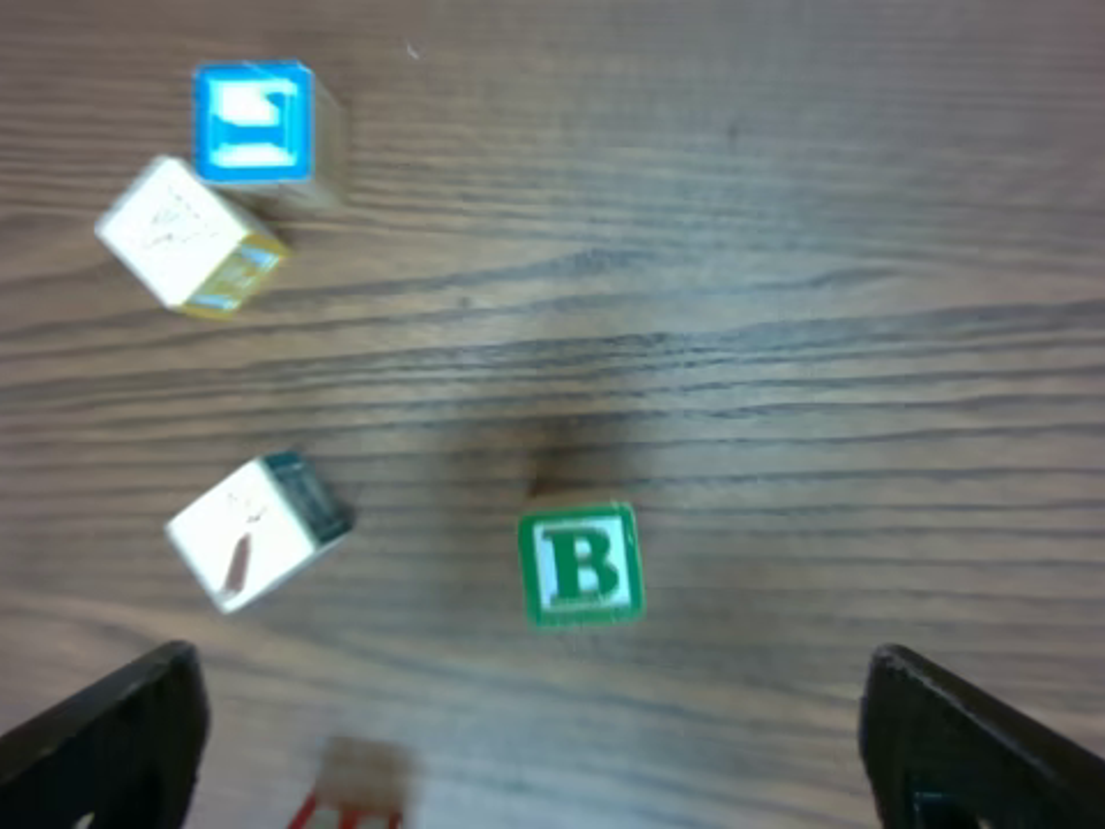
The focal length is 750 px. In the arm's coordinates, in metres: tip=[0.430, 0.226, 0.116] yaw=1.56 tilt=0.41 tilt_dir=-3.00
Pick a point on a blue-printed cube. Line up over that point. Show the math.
Blue-printed cube: at (252, 123)
Spot straight below the gripper: (553, 547)
Offset right in the image: about -0.079 m
Offset up in the image: about 0.106 m
Image right, in the arm's axes = (cos(yaw), sin(yaw)) = (cos(1.56), sin(1.56)) = (0.011, 1.000)
Image up, in the arm's axes = (-sin(yaw), cos(yaw)) = (-1.000, 0.011)
Move = offset right * image right + offset up * image up = -0.079 * (0.011, 1.000) + 0.106 * (-1.000, 0.011) = (-0.107, -0.078) m
New position = tip + move = (0.430, 0.226) + (-0.107, -0.078) = (0.323, 0.148) m
Distance to move = sqrt((-0.107)^2 + (-0.078)^2) = 0.132 m
Already lined up (within 0.02 m)? 0.132 >= 0.02, so no
